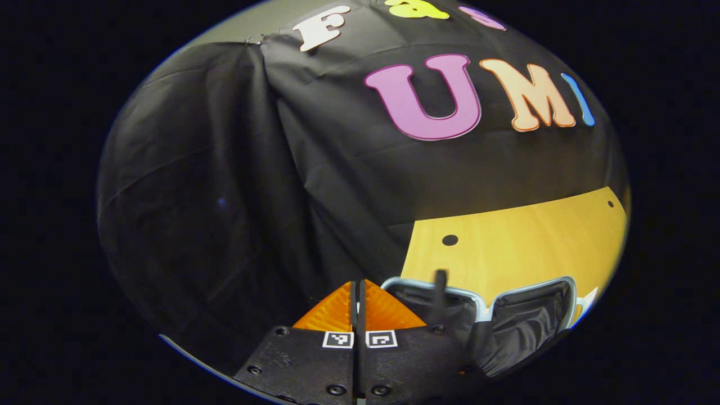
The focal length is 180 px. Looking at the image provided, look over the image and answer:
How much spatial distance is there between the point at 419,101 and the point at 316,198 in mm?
562

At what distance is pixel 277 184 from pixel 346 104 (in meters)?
0.39

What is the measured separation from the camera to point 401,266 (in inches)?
36.39

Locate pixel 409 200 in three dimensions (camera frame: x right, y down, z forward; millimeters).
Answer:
(187, -25, 652)

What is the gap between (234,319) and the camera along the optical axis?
1.078 ft

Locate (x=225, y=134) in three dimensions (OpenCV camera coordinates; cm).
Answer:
(-41.5, -25.6, 40.2)

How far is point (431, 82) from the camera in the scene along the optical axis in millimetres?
361

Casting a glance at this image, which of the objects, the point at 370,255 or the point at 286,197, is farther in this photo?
the point at 370,255

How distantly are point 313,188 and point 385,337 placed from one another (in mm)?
695

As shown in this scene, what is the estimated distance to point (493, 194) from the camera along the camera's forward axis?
1.657 feet

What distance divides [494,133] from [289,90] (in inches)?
27.91

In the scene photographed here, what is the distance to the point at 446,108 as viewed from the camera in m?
0.40

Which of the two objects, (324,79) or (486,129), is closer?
(486,129)

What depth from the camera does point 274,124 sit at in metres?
0.54

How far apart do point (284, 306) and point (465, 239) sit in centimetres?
70.0

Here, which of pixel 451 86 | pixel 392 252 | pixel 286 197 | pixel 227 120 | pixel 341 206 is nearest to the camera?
pixel 451 86

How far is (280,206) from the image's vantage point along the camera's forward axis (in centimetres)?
60.3

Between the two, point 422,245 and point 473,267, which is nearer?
point 473,267

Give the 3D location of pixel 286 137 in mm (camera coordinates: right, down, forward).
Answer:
(-275, -297, 598)

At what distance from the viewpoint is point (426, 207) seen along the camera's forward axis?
0.65 metres

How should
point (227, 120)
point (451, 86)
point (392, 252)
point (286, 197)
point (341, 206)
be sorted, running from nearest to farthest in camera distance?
point (451, 86) → point (227, 120) → point (286, 197) → point (341, 206) → point (392, 252)

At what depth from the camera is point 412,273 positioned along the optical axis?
0.49 metres

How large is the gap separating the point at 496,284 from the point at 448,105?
561 mm
